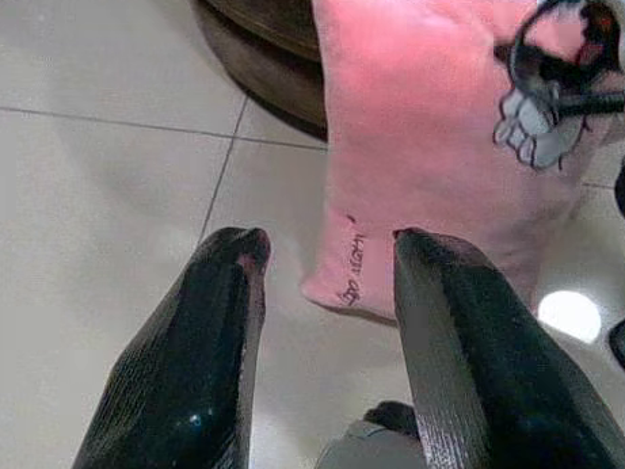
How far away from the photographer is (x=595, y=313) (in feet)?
2.259

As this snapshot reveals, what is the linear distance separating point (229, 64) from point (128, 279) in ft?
1.119

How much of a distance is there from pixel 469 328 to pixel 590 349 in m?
0.685

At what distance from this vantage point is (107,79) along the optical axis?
2.846ft

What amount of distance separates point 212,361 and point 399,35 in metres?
0.423

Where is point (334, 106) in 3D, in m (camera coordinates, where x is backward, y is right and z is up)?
(-0.488, 0.019, 0.114)

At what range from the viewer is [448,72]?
436 millimetres

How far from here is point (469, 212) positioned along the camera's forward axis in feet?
1.640

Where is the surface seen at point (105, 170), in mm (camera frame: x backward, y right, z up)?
(-800, -308, 95)

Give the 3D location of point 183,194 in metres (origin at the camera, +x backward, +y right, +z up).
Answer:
(-0.777, -0.184, 0.056)

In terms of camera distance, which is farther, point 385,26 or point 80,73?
point 80,73

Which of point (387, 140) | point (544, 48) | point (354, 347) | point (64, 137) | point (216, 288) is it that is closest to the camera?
point (216, 288)

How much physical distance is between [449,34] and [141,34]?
0.643 m

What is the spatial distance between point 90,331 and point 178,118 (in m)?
0.339

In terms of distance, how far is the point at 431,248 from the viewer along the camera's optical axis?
0.088 m

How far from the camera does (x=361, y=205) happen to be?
539 mm

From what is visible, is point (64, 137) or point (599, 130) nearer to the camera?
point (599, 130)

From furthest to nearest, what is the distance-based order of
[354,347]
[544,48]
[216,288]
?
[354,347] > [544,48] > [216,288]

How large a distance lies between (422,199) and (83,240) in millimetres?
486

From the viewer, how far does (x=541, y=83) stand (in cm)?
39.9

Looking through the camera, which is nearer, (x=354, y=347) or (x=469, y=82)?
(x=469, y=82)

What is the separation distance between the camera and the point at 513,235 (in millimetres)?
516

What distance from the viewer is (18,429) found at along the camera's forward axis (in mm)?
644
